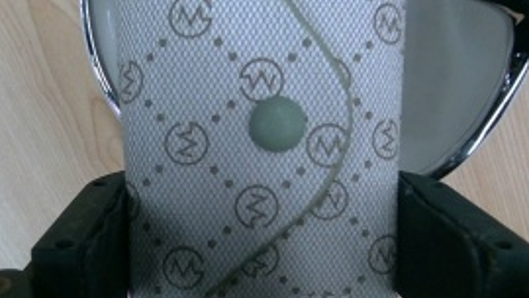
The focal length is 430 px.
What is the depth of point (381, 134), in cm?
8.3
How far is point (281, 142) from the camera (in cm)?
8.0
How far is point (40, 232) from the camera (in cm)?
21.2
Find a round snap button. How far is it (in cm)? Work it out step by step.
Pixel: (257, 122)
Opposite edges: (249, 124), (304, 124)
Size in pixels = 304 − 249 = 55 px
Actual size ≈ 1.0 cm
Depth = focal length × actual size / size in pixels = 430 × 1.0 / 55 = 7.8 cm
